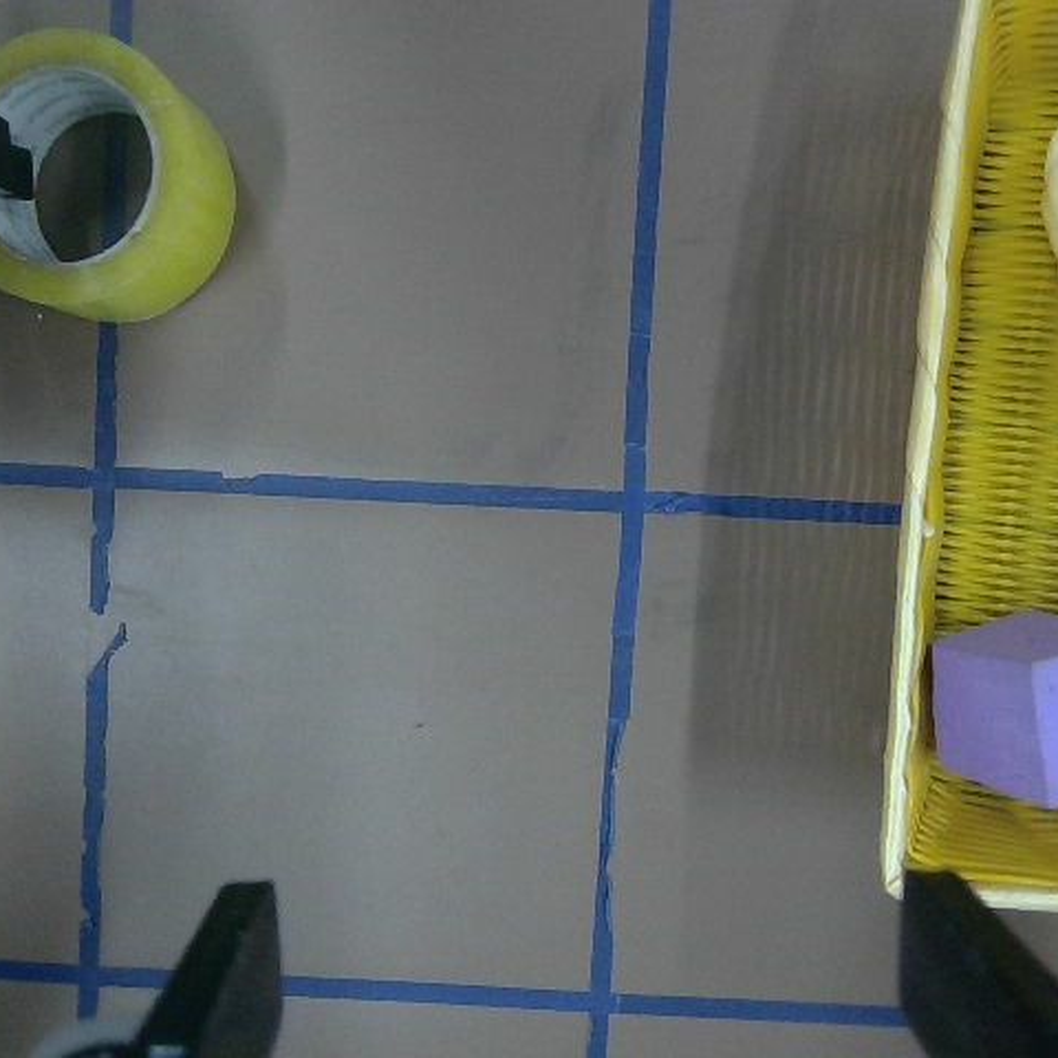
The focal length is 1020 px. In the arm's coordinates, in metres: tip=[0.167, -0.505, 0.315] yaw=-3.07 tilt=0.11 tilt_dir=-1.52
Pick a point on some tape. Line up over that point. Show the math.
Tape: pixel (54, 78)
Where the gripper would land: (539, 661)
Offset right in the picture ≈ -0.196 m
Offset up in the picture ≈ 0.250 m
Picture right, in the arm's axes = (cos(yaw), sin(yaw)) = (cos(-3.07), sin(-3.07)) = (-0.997, -0.072)
Picture up, in the arm's axes = (-sin(yaw), cos(yaw)) = (0.072, -0.997)
Move = offset right × picture right + offset up × picture up = -0.196 × (-0.997, -0.072) + 0.250 × (0.072, -0.997) = (0.213, -0.235) m
New position = tip + move = (0.167, -0.505) + (0.213, -0.235) = (0.380, -0.740) m
Distance to move = √(0.213² + (-0.235)²) = 0.317 m
Lined up before the move (within 0.02 m)? 0.317 ≥ 0.02, so no
